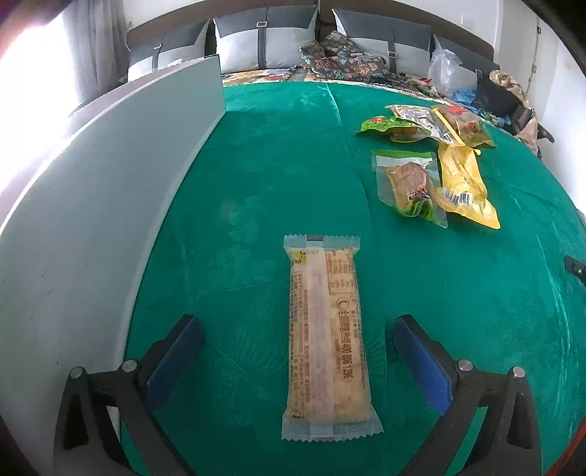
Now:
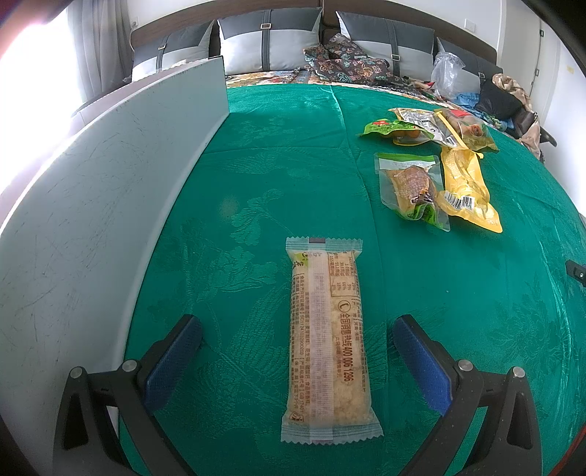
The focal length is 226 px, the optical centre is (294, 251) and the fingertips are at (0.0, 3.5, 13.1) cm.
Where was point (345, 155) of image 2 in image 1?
[342, 152]
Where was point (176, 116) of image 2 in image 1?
[175, 115]
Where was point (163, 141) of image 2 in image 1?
[162, 138]
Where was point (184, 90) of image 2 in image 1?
[182, 89]
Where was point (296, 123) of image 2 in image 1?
[293, 121]
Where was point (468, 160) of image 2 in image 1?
[465, 156]
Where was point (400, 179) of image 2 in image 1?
[398, 176]
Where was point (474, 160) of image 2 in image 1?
[471, 157]
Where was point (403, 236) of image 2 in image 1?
[401, 233]
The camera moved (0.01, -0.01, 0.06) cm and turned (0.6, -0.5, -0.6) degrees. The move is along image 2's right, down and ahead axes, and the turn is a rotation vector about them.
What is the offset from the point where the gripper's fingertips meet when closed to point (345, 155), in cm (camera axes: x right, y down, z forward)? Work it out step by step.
Match in image 1: (342, 152)
Lens distortion: small
Without the rotation = (342, 152) rotated by (-0.6, 0.5, 0.6) degrees = (345, 155)
Parallax in x = 345 - 345 = 0 px, too small to triangulate
Depth ≈ 21.1 cm
Right of the camera ≈ 5.2 cm
Down from the camera ≈ -9.8 cm
Offset = (right, down, depth) - fingertips = (5.2, -9.8, 21.1) - (0.0, 3.5, 13.1) = (5.2, -13.3, 8.0) cm
Would the fingertips close on that exact spot? no
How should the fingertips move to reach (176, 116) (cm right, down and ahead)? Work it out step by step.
Match in image 1: (175, 115)
Lens distortion: too large to triangulate
Depth ≈ 16.0 cm
Right of the camera ≈ -10.9 cm
Down from the camera ≈ -12.4 cm
Offset = (right, down, depth) - fingertips = (-10.9, -12.4, 16.0) - (0.0, 3.5, 13.1) = (-10.9, -15.9, 2.9) cm
Would the fingertips close on that exact spot? no
